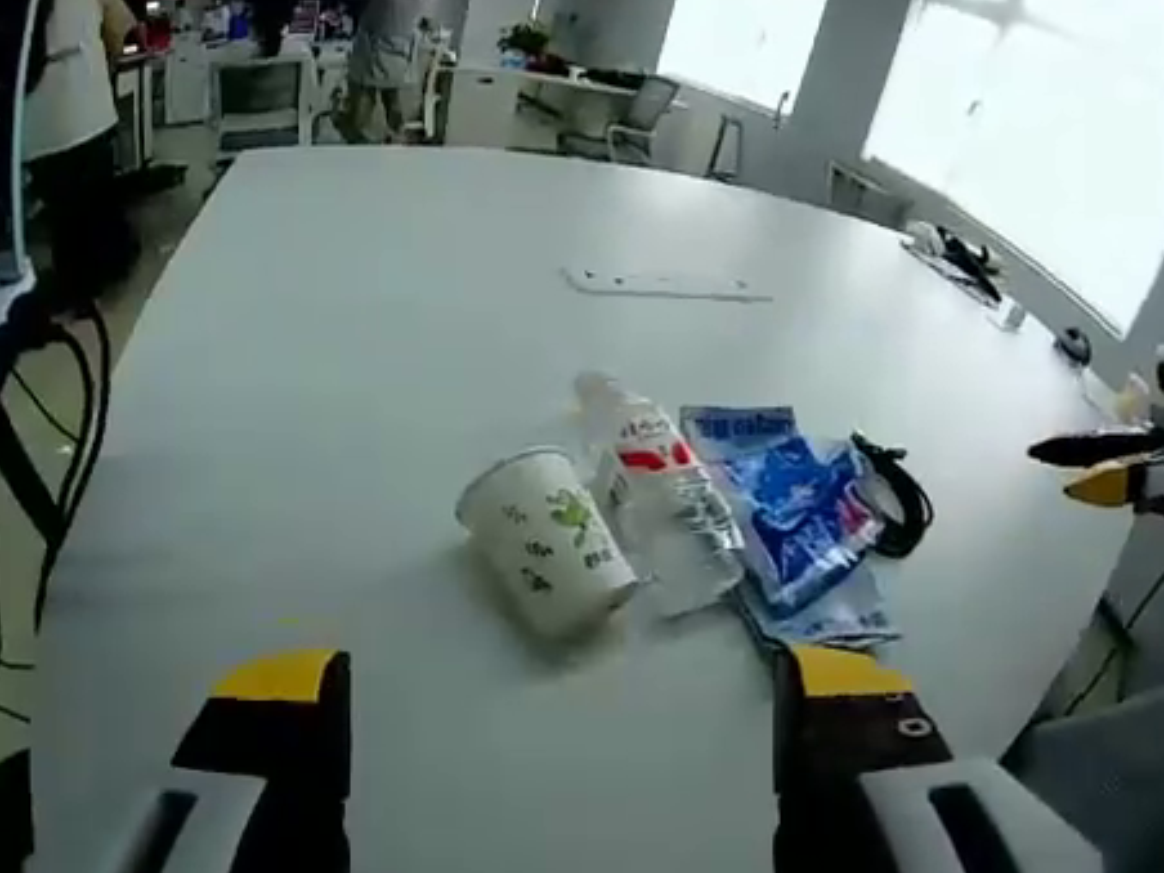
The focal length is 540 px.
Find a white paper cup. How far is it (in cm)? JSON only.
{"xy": [542, 536], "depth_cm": 25.0}
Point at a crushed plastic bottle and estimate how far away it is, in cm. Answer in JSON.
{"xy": [668, 511], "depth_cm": 29.3}
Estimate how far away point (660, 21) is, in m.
3.737
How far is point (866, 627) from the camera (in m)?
0.283
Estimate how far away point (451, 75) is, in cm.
251.9
